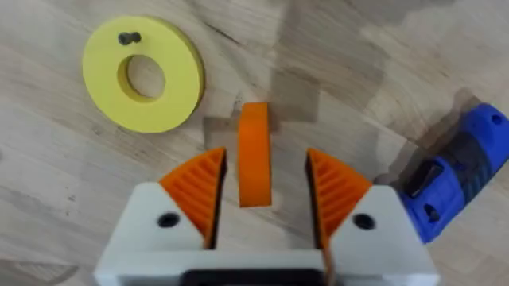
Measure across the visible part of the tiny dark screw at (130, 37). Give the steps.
Physical span ≈ 1.5 cm
Edges: (118, 39), (140, 37)
Apparent span = sqrt((140 - 118)^2 + (39 - 37)^2) = 22 px
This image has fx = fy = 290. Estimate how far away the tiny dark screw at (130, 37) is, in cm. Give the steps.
Distance = focal length * physical span / apparent span = 290 * 1.5 / 22 = 19.8 cm
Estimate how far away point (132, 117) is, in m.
0.233
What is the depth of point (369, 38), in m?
0.218
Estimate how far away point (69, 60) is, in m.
0.231
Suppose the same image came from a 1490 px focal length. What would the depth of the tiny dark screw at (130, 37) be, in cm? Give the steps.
Distance = focal length * physical span / apparent span = 1490 * 1.5 / 22 = 101.6 cm
